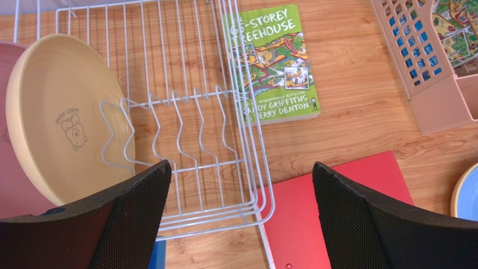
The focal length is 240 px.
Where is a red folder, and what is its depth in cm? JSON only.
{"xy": [294, 236], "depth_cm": 34.8}
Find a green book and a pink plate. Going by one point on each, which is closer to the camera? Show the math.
Green book: pixel (278, 79), depth ~ 38.8 cm
Pink plate: pixel (22, 200), depth ~ 24.6 cm
Comparison: 24.6 < 38.8
Answer: pink plate
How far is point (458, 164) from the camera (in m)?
0.397
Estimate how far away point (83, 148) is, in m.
0.271
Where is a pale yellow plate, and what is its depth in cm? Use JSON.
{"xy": [62, 81], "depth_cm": 25.9}
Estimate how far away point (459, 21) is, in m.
0.347
